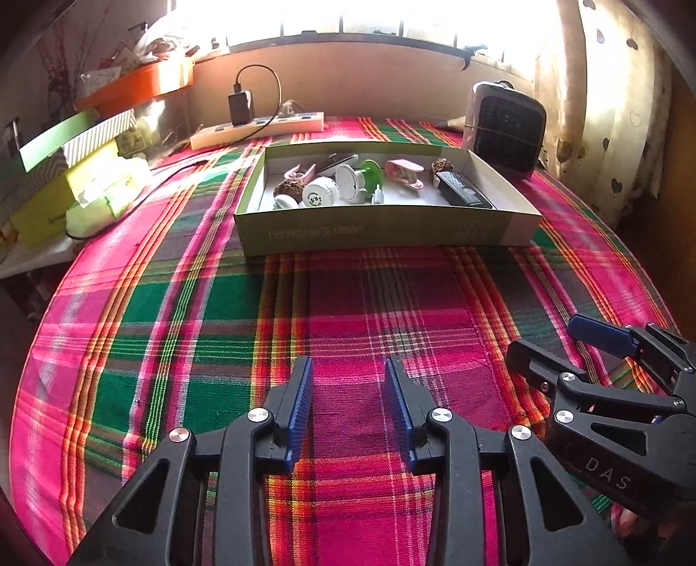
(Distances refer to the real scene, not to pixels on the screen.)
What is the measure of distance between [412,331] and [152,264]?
0.207 metres

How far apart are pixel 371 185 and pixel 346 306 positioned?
0.127 m

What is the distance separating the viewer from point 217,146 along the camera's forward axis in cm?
38.4

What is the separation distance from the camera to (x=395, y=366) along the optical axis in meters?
0.108

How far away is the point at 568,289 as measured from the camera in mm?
170

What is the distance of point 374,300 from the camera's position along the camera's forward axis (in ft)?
0.519

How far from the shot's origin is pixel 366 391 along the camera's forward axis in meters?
0.122

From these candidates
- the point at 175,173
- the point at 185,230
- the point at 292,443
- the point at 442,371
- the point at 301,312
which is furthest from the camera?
the point at 175,173

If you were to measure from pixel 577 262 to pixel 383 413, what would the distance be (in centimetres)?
24.6

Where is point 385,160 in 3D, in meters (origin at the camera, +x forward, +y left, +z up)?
(0.271, -0.042, 0.152)

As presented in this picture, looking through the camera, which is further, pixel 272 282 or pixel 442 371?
pixel 272 282

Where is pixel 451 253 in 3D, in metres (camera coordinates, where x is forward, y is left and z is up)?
(0.188, -0.078, 0.032)

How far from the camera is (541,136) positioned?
0.805 feet

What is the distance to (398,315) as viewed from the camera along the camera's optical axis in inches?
5.97

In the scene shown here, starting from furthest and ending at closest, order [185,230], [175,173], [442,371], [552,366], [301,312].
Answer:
[175,173] → [185,230] → [301,312] → [442,371] → [552,366]

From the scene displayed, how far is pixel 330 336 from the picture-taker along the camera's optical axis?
0.466ft

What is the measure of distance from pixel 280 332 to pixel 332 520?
0.100 m

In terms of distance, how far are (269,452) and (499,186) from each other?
0.285 metres

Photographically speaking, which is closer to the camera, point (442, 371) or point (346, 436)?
point (346, 436)

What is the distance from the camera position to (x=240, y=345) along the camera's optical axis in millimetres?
136

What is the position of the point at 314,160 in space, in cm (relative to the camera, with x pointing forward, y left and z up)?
(26.5, 3.7, 14.7)

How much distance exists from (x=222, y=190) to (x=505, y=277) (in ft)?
0.937

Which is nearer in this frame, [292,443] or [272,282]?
[292,443]
